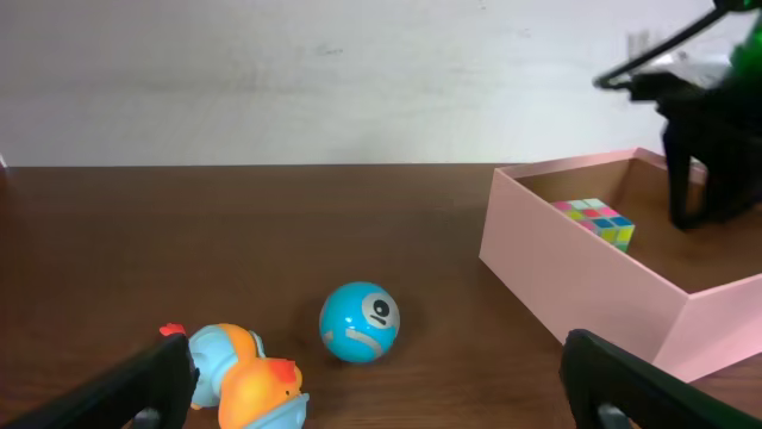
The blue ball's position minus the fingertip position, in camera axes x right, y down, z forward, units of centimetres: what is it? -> (-1.3, 3.3, 16.5)
